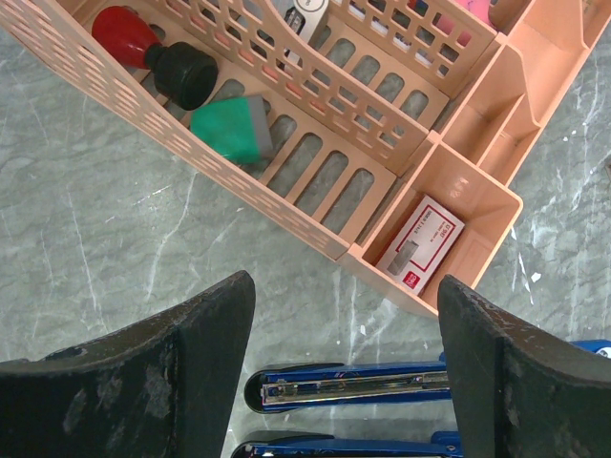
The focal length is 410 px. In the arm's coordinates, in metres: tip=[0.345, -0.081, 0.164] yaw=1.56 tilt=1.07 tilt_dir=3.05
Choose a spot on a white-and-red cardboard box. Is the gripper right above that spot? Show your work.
White-and-red cardboard box: at (420, 245)
Spot straight below the gripper: (321, 291)
Offset right in the picture ≈ 0.070 m
Offset up in the picture ≈ 0.034 m
Picture right, in the arm's axes = (cos(yaw), sin(yaw)) = (cos(1.56), sin(1.56)) = (0.011, 1.000)
Picture up, in the arm's axes = (-sin(yaw), cos(yaw)) = (-1.000, 0.011)
Move = offset right × picture right + offset up × picture up = 0.070 × (0.011, 1.000) + 0.034 × (-1.000, 0.011) = (-0.033, 0.070) m
Target = tip + move = (0.345, -0.081) + (-0.033, 0.070) = (0.312, -0.011) m
Length of the move = √((-0.033)² + 0.070²) = 0.077 m
Lined up (within 0.02 m)? 0.077 ≥ 0.02, so no
